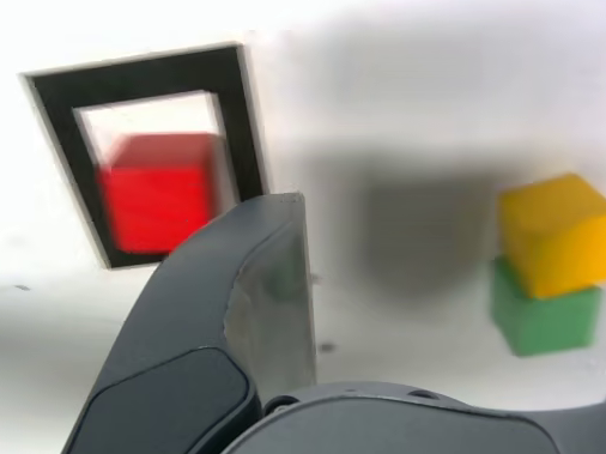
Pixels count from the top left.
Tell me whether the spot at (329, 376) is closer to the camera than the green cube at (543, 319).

no

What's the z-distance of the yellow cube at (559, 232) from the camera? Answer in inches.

8.2

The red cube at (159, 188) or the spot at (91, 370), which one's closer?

red cube at (159, 188)

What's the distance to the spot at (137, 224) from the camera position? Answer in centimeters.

19.9

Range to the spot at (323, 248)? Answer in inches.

10.1

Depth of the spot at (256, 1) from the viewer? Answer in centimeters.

19.5

